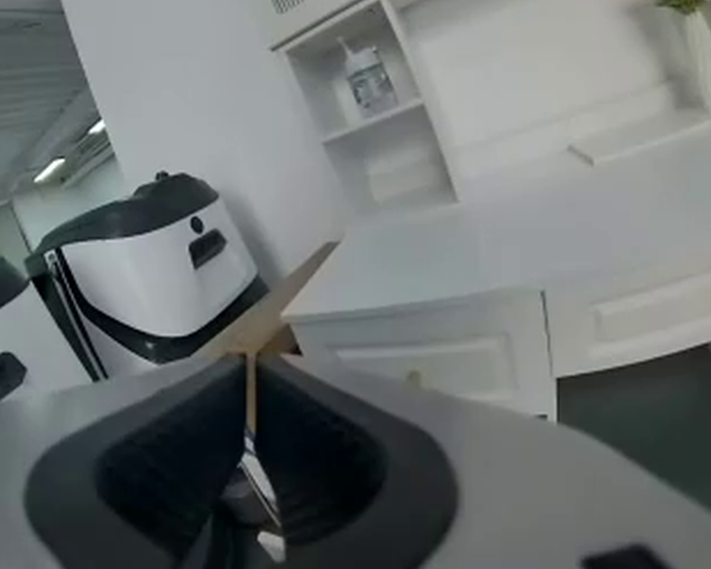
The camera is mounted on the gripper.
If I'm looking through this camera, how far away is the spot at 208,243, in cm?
About 93 centimetres
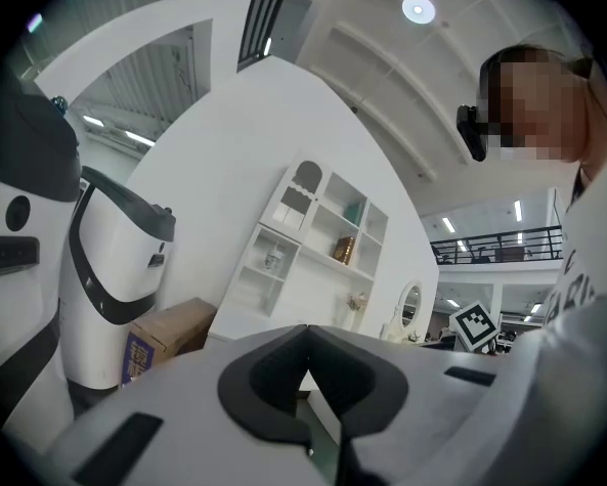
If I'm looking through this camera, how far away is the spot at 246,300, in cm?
About 101 centimetres
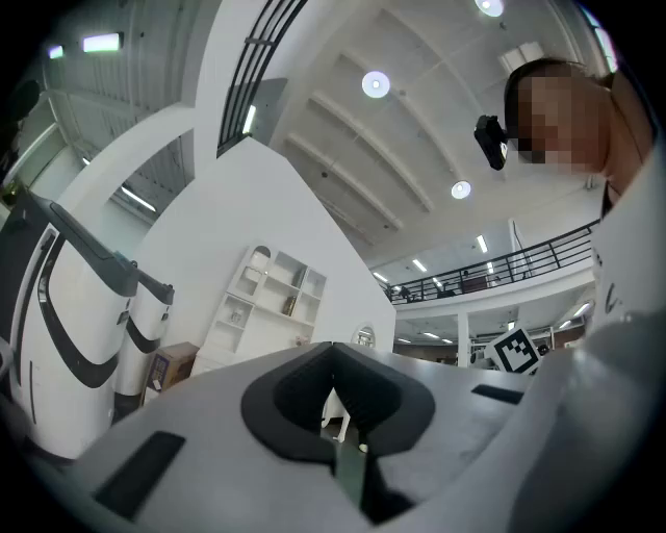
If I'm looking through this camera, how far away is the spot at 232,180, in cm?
About 178 centimetres
